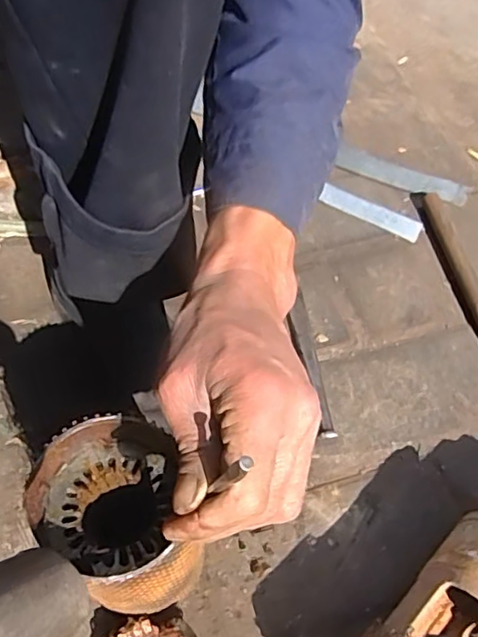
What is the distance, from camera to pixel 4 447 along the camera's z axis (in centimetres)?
53.0

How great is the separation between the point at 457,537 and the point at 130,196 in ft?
1.133

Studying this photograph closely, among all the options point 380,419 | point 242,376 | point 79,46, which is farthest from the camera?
point 380,419

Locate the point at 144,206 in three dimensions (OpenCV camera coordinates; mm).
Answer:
(-54, -58, 343)

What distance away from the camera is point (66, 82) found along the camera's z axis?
1.076 feet

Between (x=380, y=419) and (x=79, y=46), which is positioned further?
(x=380, y=419)

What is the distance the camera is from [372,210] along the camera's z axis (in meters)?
0.752

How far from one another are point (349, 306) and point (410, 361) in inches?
3.54

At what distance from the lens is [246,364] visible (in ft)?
0.849

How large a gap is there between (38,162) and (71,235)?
0.052 meters

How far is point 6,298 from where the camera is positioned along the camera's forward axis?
0.637 m

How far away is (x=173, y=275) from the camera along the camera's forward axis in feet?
1.893

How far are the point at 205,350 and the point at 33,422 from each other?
346 millimetres

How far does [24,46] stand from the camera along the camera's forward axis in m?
0.315

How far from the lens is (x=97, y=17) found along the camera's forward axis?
0.291 m

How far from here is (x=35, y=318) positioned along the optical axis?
2.041ft

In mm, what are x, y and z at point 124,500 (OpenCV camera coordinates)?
(-78, 127, 379)

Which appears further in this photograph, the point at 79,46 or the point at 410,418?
the point at 410,418

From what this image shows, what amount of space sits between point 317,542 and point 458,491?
14.4 cm

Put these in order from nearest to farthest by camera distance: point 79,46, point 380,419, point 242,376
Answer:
point 242,376
point 79,46
point 380,419

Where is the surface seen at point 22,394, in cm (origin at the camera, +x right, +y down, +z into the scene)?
(-21.5, 8.1, 57.0)

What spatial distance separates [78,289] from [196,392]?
17.2 cm
